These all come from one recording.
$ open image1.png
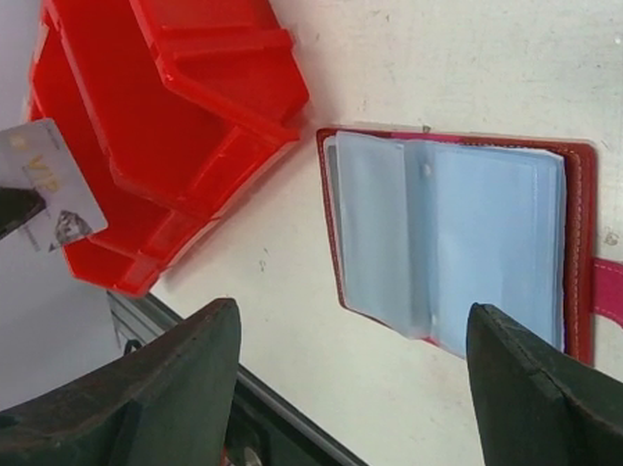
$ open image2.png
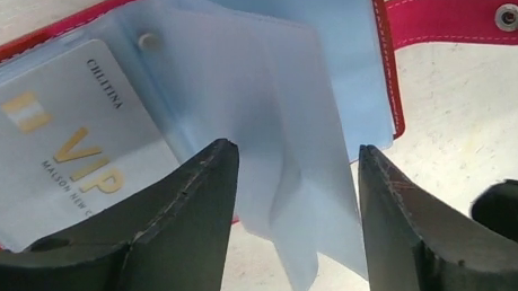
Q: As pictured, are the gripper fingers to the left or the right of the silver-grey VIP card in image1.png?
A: Right.
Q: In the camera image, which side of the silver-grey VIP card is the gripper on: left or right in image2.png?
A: Right.
